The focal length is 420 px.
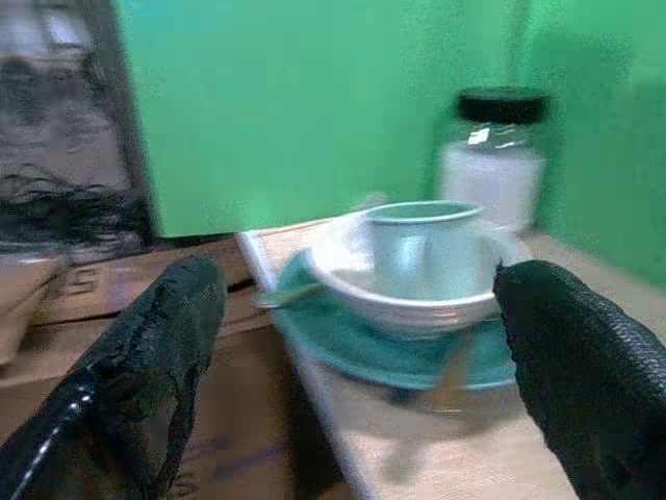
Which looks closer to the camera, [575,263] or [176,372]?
[176,372]

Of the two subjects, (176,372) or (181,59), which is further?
(181,59)

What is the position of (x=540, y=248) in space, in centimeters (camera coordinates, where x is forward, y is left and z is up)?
(46.4, -23.4, -0.2)

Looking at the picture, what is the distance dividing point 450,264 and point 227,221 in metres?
0.311

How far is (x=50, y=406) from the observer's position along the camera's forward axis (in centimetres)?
5.6

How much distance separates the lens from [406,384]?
0.766 feet

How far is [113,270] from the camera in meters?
0.818

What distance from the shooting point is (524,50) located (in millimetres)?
495

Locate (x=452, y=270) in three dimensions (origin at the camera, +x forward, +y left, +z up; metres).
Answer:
(0.274, -0.080, -0.015)

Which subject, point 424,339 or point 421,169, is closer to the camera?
point 424,339

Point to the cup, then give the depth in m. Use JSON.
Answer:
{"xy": [423, 247], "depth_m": 0.261}

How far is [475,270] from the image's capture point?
0.289m

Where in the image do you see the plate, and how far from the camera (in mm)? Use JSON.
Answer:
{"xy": [385, 350], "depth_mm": 287}

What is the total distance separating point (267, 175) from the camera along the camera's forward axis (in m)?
0.492

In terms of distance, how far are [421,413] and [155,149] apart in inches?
14.95

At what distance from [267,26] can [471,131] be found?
241 mm

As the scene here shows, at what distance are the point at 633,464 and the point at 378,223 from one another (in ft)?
0.730

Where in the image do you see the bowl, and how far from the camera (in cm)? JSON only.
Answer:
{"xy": [411, 291], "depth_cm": 26.3}

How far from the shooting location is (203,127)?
457 mm

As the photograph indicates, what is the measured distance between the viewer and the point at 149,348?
0.065 meters
